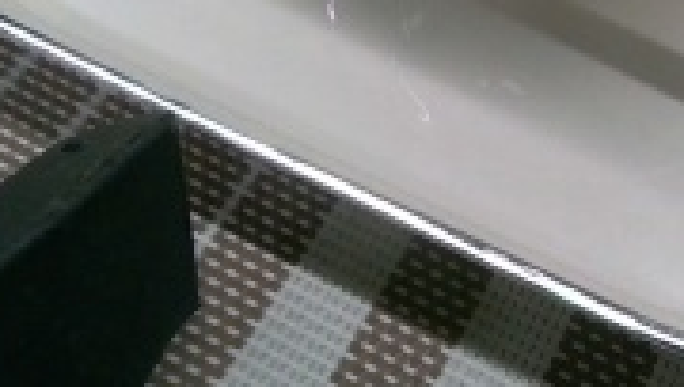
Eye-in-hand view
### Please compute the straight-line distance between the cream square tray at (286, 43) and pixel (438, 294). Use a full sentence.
Going straight from the cream square tray at (286, 43) to pixel (438, 294) covers 4.2 cm.

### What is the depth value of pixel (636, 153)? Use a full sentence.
Seen from the camera, pixel (636, 153) lies at a depth of 10.6 cm.

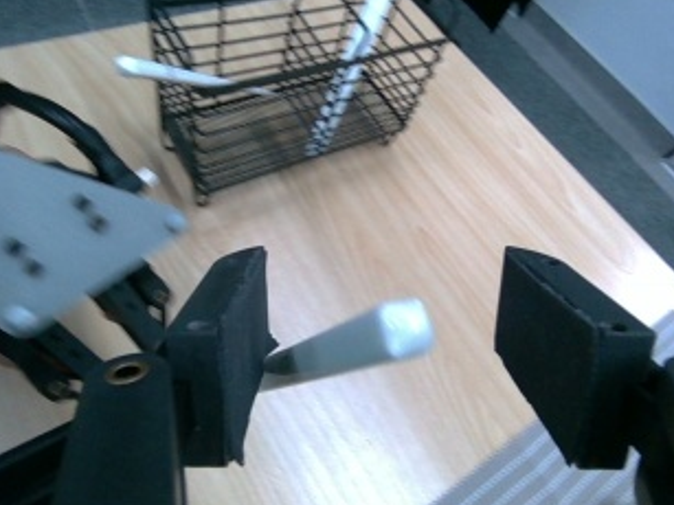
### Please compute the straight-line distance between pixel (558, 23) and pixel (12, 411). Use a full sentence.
Going straight from pixel (558, 23) to pixel (12, 411) covers 199.9 cm.

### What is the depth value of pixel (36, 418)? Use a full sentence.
Seen from the camera, pixel (36, 418) lies at a depth of 28.5 cm.

